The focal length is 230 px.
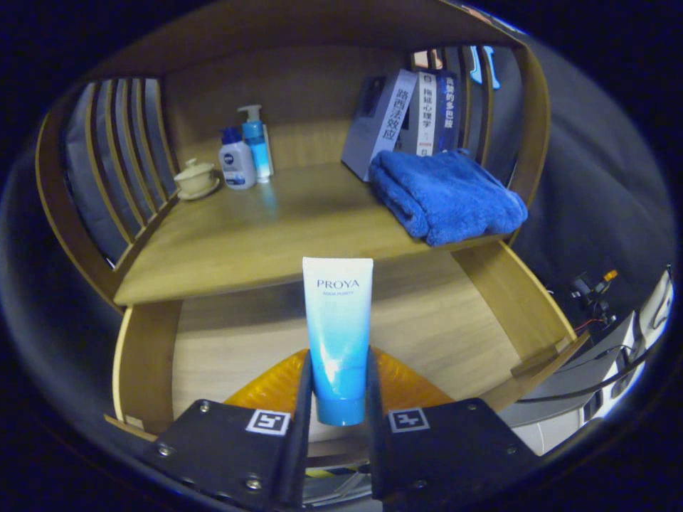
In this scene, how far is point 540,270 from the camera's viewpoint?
91.5 centimetres

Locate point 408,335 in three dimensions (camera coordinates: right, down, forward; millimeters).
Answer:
(90, 123, 290)

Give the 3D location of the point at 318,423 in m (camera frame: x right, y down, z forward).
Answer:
(-0.027, 0.220, 0.200)

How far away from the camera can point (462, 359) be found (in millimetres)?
249

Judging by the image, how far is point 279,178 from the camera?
1.423ft

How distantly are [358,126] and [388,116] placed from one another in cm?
11.2

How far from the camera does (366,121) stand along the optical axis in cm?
36.0

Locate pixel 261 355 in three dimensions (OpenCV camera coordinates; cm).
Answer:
(-10.7, 15.1, 26.9)

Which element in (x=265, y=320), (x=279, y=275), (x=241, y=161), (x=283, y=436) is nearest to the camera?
(x=283, y=436)

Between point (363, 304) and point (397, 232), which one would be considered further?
point (397, 232)

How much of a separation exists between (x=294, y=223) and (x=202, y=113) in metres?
0.378

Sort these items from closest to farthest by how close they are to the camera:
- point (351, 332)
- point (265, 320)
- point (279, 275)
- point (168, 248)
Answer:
point (351, 332)
point (279, 275)
point (168, 248)
point (265, 320)

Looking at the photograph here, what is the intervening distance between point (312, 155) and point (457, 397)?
1.866ft

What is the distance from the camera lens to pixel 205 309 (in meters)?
0.325

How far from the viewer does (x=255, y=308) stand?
332mm

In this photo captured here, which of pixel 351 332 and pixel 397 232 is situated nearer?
pixel 351 332

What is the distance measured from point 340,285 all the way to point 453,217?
16.3cm

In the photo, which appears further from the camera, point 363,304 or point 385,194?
point 385,194

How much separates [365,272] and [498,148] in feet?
2.967

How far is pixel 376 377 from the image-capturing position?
0.098 m

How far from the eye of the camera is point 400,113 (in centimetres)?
29.6

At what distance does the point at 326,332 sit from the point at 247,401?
0.059m

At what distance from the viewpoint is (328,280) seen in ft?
0.388
